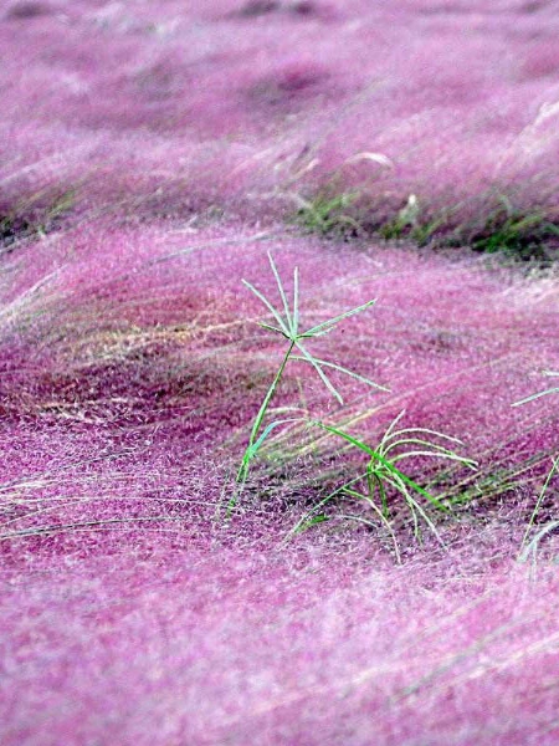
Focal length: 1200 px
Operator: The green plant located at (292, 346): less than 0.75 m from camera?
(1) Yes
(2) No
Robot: 2
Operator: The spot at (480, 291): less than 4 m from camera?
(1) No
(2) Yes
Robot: 2
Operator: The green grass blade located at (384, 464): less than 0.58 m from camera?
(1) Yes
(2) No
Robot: 2
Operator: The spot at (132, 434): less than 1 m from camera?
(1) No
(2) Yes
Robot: 1
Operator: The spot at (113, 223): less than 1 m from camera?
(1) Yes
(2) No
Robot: 2
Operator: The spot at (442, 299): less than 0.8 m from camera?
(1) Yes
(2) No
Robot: 2
